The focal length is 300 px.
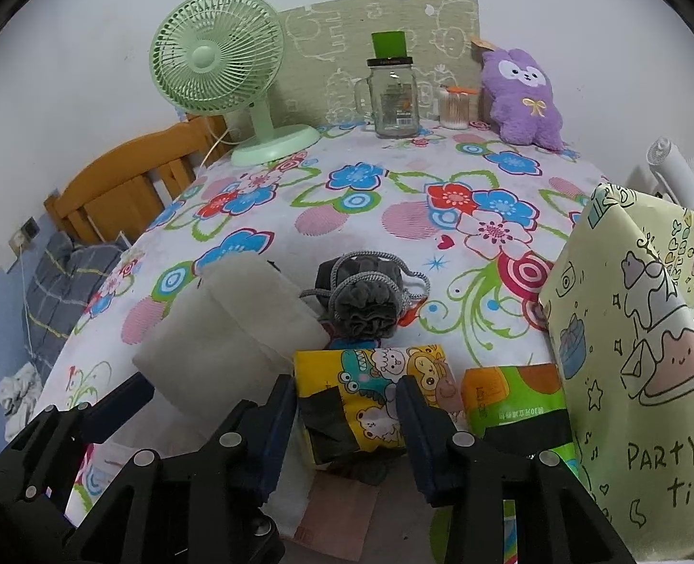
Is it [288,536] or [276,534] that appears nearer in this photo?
[276,534]

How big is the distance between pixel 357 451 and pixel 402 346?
79 millimetres

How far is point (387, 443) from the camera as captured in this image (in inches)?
4.09

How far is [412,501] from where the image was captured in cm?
10.5

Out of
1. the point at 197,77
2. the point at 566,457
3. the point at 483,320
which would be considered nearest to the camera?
the point at 566,457

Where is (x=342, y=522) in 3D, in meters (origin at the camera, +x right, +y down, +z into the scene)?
(-0.002, 0.105, 0.098)

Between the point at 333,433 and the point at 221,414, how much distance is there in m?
0.056

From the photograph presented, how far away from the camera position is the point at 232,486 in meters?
0.057

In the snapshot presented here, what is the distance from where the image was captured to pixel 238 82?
32.9 centimetres

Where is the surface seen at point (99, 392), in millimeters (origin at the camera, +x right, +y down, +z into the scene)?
(-214, 88, 173)

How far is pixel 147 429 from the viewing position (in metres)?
0.147

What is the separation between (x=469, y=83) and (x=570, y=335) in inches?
21.83

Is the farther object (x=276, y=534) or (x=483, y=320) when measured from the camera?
(x=483, y=320)

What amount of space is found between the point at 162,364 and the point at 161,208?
0.819 m

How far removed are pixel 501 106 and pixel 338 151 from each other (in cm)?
28.6

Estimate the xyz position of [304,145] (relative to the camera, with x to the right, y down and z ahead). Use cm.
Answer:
(-7.2, -23.5, 46.5)

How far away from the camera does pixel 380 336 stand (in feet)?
0.564

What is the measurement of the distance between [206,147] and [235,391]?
638 mm

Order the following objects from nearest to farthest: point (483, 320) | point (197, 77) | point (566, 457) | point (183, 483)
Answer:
point (183, 483) → point (566, 457) → point (483, 320) → point (197, 77)

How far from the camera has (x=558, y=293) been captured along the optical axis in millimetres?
134

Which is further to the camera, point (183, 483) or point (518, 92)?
point (518, 92)

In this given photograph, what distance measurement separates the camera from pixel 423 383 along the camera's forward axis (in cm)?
12.2

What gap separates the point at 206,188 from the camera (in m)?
0.426
